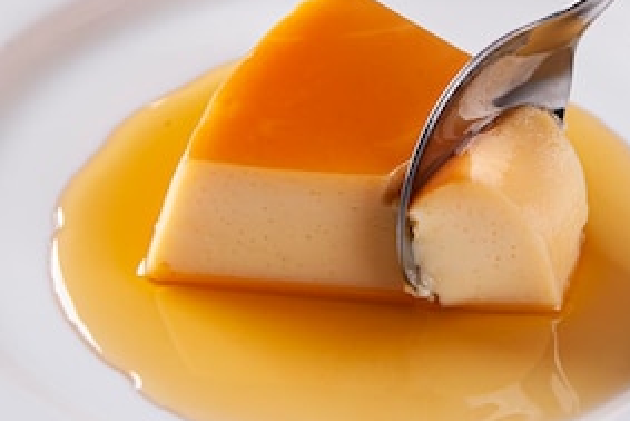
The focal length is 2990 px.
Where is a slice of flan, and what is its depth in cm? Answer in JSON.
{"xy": [346, 170], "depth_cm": 54.2}
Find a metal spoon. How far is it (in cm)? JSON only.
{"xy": [557, 36], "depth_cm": 55.8}
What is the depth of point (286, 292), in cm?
54.5
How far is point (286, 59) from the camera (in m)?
0.558
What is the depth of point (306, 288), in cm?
54.5
